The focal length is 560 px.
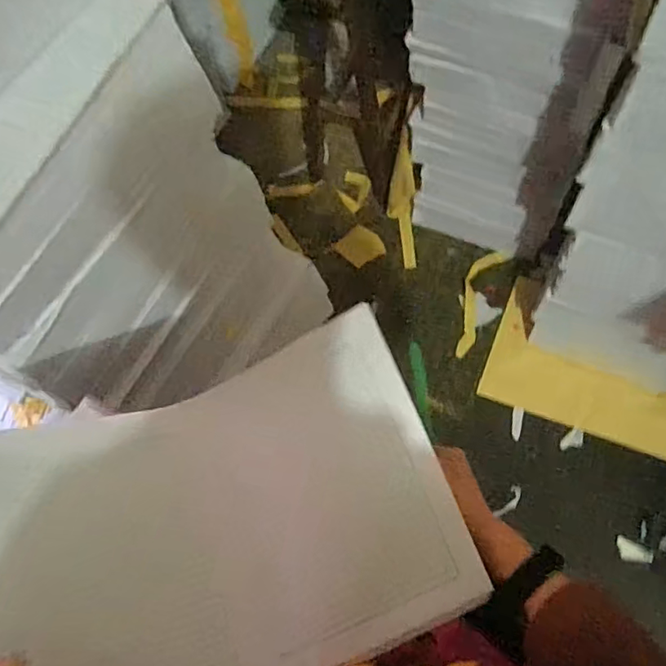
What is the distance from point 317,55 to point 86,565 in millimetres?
1501

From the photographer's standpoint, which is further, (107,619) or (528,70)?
(528,70)

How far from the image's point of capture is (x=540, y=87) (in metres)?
1.193

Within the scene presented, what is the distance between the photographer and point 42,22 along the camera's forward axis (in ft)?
1.911

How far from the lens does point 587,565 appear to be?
1292 mm

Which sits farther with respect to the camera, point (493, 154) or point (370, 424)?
point (493, 154)

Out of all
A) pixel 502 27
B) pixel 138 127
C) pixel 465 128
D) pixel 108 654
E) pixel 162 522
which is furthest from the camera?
pixel 465 128

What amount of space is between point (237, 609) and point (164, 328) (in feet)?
1.522

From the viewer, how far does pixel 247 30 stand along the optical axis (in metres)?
2.015

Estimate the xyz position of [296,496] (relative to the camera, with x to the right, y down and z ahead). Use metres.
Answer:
(-0.027, 0.135, 0.441)

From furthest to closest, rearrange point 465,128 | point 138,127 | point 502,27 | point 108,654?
point 465,128
point 502,27
point 138,127
point 108,654

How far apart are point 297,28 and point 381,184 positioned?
74.9 centimetres

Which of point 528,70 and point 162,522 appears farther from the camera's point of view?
point 528,70

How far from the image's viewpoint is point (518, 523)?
4.422 ft

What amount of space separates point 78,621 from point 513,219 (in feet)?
4.671

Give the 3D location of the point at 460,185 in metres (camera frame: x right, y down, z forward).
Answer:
(0.363, -0.389, 1.564)

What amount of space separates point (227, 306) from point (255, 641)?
1.901 ft

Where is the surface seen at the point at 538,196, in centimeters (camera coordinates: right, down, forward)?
(54.3, -34.2, 145.1)

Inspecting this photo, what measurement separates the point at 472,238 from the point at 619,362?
1.794 feet

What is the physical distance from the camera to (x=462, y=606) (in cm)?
39.0

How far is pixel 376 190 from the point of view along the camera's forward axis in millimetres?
1759

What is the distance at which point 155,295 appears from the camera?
758mm

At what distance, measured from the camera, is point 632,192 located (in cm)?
101.3
